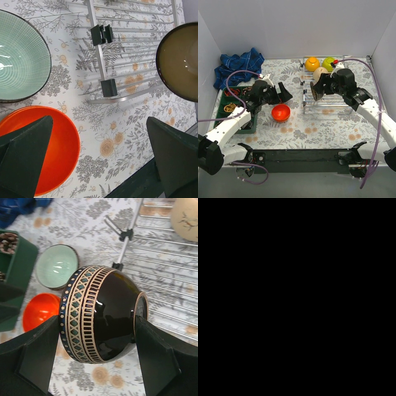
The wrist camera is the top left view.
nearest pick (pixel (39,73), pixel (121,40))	pixel (39,73)
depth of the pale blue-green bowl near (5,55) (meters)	0.23
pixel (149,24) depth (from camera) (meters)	0.48
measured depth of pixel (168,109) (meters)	0.54
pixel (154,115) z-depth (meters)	0.49
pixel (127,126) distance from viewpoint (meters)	0.42
